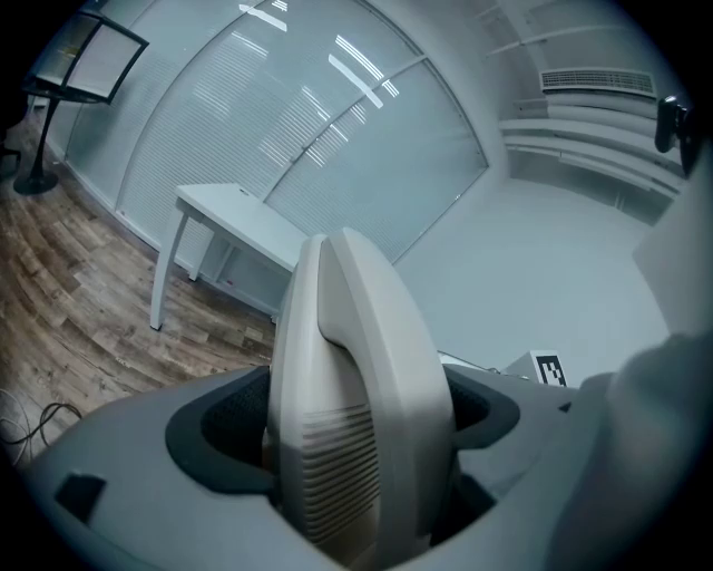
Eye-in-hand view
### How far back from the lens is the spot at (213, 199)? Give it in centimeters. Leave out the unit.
46.4

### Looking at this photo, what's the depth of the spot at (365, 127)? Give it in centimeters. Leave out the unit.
85.8

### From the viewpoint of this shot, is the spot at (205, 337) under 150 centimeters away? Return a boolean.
True

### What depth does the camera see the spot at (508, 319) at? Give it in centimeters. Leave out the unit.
79.5

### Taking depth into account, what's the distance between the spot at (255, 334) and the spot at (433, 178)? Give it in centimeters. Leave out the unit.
181.6

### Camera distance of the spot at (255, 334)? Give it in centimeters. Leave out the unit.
109.8

